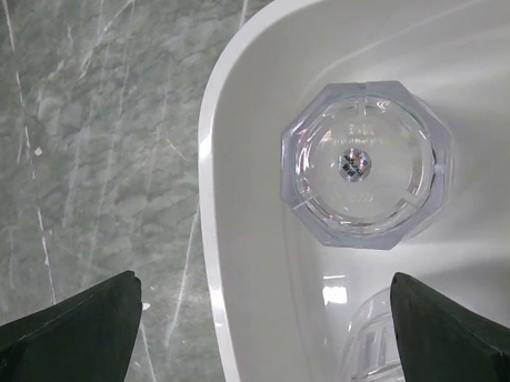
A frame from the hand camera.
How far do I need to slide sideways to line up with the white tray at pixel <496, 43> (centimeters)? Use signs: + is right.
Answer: 11.2
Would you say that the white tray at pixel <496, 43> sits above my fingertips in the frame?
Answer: yes
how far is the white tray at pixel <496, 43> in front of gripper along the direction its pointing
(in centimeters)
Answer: 13.0
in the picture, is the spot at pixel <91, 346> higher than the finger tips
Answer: no
